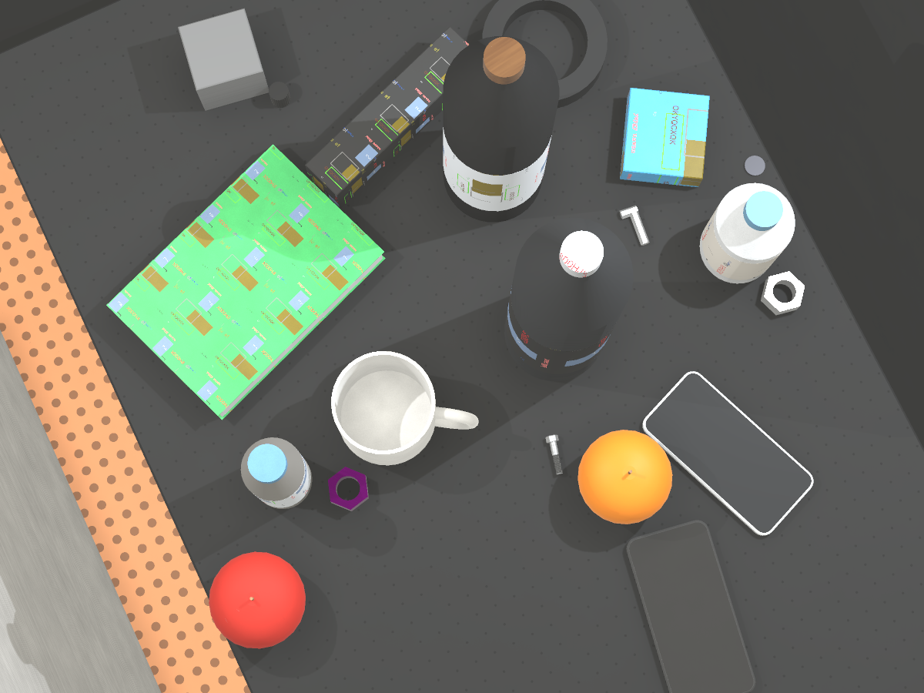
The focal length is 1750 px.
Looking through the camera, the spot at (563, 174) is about 5.1 ft away.
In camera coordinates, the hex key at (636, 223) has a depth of 5.0 ft.
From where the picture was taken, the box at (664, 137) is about 5.0 ft away.
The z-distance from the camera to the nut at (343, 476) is 4.9 ft.
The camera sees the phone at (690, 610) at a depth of 4.9 ft.
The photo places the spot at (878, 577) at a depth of 4.9 ft.
